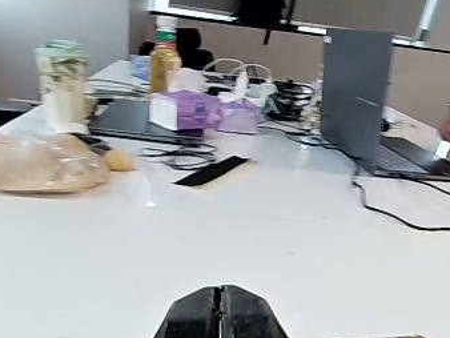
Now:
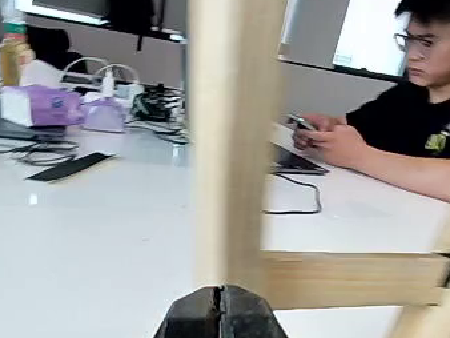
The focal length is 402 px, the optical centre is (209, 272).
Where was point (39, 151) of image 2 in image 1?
[183, 154]
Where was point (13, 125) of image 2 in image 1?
[160, 129]
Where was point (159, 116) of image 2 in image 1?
[289, 115]
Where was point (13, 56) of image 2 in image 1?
[163, 63]
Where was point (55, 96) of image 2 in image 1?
[199, 101]
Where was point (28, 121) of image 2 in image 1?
[174, 125]
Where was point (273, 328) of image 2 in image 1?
on the gripper
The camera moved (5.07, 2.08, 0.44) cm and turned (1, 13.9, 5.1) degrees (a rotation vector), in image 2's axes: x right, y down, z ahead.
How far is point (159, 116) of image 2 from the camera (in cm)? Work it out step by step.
Same point in image 1: (289, 115)
Lens distortion: small
Corrected for the turn = (289, 115) rotated by (-1, -13.9, -5.1) degrees = (177, 123)
Disparity in x = 177 - 159 = 18 px
Pixels from centre = 177 - 209 = -32 px
Depth = (focal length * move right - pixels from centre * move ahead) / disparity = (402 * 5.07 - (-32) * 0.44) / 18 = (2038.14 - (-14.08)) / 18 = 2052.22 / 18 = 114.0 cm
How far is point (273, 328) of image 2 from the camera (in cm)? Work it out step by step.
Same point in image 1: it moves with the camera, so can't triangulate
Estimated depth ≈ 7.6 cm
